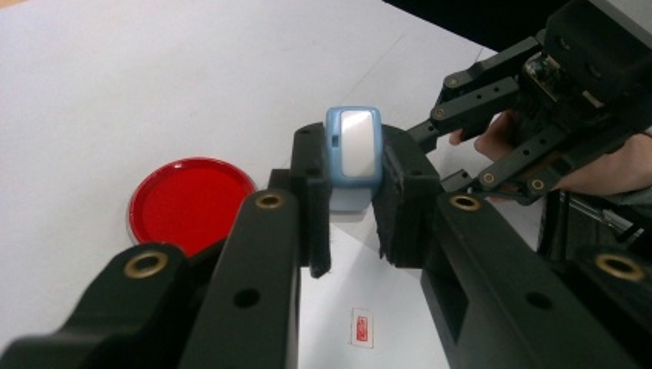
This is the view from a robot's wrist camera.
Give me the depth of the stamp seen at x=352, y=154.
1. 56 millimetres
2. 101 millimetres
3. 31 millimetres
2
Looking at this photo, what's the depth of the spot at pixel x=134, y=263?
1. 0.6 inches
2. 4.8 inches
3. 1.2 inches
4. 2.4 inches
4
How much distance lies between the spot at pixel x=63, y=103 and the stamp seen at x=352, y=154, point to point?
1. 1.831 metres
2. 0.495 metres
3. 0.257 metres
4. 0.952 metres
3
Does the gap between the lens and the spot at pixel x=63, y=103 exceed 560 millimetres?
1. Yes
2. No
2
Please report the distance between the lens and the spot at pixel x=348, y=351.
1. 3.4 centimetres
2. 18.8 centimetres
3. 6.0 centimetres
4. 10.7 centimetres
2
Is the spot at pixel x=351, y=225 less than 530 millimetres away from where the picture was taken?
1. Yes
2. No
1
